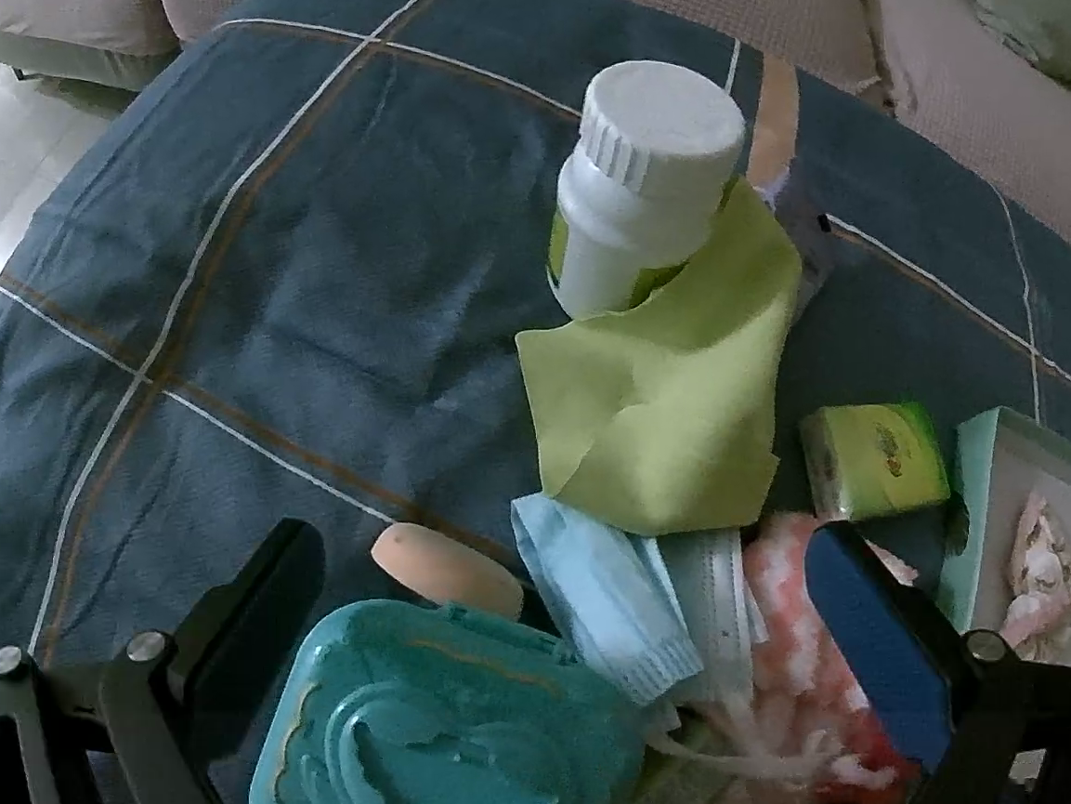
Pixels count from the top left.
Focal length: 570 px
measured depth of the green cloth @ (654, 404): 195 mm.
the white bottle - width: 53 mm.
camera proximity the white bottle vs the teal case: The teal case.
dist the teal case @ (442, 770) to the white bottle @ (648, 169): 160 mm.
